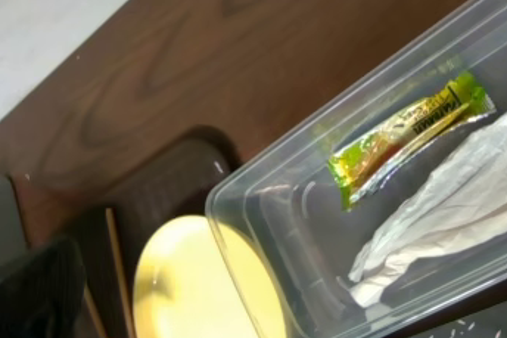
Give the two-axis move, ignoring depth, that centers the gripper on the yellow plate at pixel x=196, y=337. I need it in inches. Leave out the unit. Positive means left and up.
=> +4, -13
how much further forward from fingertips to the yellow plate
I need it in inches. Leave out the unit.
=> 10
